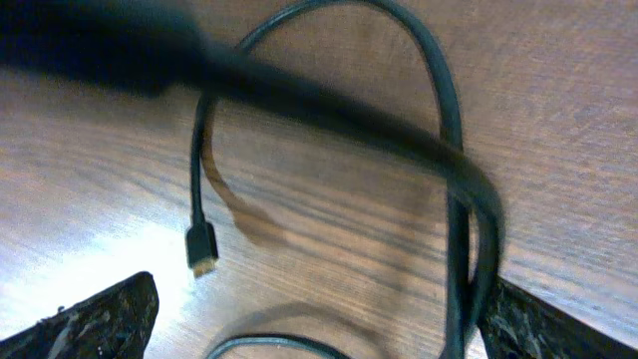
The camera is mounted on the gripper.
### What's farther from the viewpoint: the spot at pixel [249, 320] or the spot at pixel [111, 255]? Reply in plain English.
It's the spot at pixel [111, 255].

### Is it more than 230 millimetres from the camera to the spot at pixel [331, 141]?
no

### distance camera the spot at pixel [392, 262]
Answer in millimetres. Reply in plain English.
It's about 155 millimetres away.

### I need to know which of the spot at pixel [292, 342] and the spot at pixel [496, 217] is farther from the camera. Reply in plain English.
It would be the spot at pixel [292, 342].

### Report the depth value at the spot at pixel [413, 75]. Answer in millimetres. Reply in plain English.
That's 154 millimetres.

